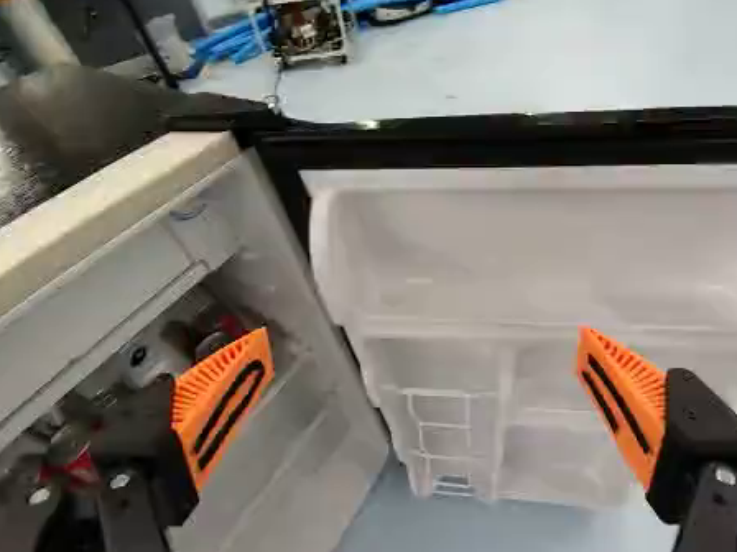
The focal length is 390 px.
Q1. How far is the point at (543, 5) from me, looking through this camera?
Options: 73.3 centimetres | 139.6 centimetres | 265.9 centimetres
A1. 265.9 centimetres

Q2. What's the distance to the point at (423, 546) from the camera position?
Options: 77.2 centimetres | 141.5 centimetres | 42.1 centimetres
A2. 77.2 centimetres

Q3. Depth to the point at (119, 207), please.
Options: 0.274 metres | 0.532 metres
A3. 0.274 metres

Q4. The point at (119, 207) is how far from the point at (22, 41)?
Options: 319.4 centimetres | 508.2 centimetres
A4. 319.4 centimetres

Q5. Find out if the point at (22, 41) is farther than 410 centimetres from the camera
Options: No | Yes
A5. No

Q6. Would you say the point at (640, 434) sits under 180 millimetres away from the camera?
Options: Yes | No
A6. Yes

